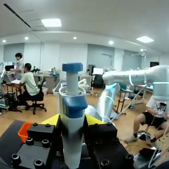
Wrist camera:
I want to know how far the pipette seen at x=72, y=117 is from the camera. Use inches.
3
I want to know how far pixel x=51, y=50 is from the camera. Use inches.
186
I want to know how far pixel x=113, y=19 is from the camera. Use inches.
87
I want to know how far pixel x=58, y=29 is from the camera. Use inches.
125
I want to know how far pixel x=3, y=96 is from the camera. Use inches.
79
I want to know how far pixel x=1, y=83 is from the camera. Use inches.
84
